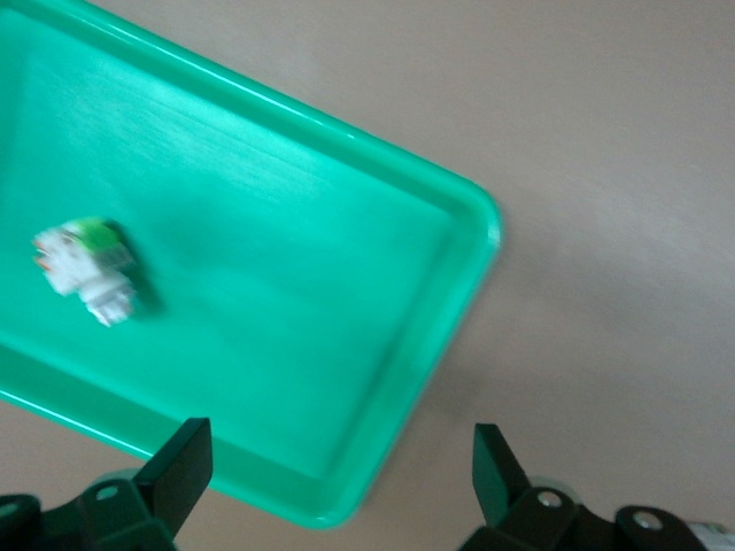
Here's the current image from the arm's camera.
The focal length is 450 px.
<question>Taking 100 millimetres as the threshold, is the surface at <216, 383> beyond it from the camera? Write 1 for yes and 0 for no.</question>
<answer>1</answer>
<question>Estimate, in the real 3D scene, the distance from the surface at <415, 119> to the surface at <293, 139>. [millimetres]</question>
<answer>Somewhere around 72 millimetres.</answer>
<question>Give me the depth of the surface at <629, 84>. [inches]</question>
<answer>Maybe 9.7 inches.</answer>
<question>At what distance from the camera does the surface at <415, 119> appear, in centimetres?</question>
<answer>I'd estimate 25.8 centimetres.</answer>
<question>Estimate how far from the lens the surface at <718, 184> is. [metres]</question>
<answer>Close to 0.258 metres.</answer>
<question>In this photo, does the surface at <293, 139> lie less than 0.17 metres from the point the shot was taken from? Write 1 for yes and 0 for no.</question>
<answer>0</answer>
